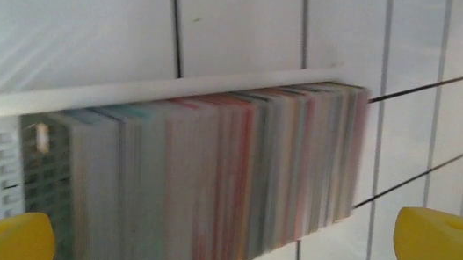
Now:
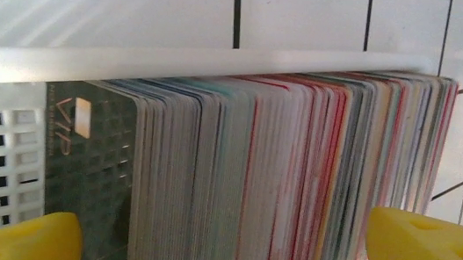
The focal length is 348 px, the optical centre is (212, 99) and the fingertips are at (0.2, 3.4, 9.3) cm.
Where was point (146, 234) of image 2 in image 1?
[86, 222]
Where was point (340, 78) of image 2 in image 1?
[256, 95]
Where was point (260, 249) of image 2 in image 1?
[186, 232]
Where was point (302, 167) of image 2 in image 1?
[217, 168]
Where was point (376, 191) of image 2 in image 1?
[294, 183]
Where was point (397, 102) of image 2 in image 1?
[305, 111]
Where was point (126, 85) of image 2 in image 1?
[74, 114]
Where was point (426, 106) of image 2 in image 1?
[337, 113]
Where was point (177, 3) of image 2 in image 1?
[123, 40]
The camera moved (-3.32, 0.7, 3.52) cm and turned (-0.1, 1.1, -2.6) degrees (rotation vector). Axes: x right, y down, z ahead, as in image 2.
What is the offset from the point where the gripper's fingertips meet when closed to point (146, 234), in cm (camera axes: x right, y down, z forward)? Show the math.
Same point in image 1: (86, 222)
Lens distortion: small
Without the rotation = (86, 222) rotated by (0.1, -1.1, 2.6) degrees = (73, 216)
Shift in x = 73 - 146 = -73 px
Pixels from centre = 73 - 212 = -139 px
Depth = (focal length × move right - pixels from centre × move ahead) / shift = (348 × (-3.32) - (-139) × 3.52) / (-73) = (-1155.36 - (-489.28)) / (-73) = -666.08 / (-73) = 9.1 cm
Right of the camera = (x - centre x) × depth / focal length = (146 - 212) × 9.1 / 348 = -1.7 cm
Down from the camera = (y - centre y) × depth / focal length = (234 - 99) × 9.1 / 348 = 3.5 cm
Offset = (right, down, depth) - fingertips = (-1.7, 3.5, 9.1) - (0.2, 3.4, 9.3) = (-1.9, 0.1, -0.2) cm
Would closing now pinch that exact spot? yes
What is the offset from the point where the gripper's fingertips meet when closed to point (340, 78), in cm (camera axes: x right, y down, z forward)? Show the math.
Same point in image 1: (256, 95)
Lens distortion: small
Without the rotation = (256, 95) rotated by (0.1, -1.1, 2.6) degrees = (249, 96)
Shift in x = 249 - 340 = -91 px
Pixels from centre = 249 - 212 = 37 px
Depth = (focal length × move right - pixels from centre × move ahead) / shift = (348 × (-3.32) - 37 × 3.52) / (-91) = (-1155.36 - 130.24) / (-91) = -1285.6 / (-91) = 14.1 cm
Right of the camera = (x - centre x) × depth / focal length = (340 - 212) × 14.1 / 348 = 5.2 cm
Down from the camera = (y - centre y) × depth / focal length = (78 - 99) × 14.1 / 348 = -0.9 cm
Offset = (right, down, depth) - fingertips = (5.2, -0.9, 14.1) - (0.2, 3.4, 9.3) = (5.0, -4.3, 4.8) cm
Would closing now pinch that exact spot? no
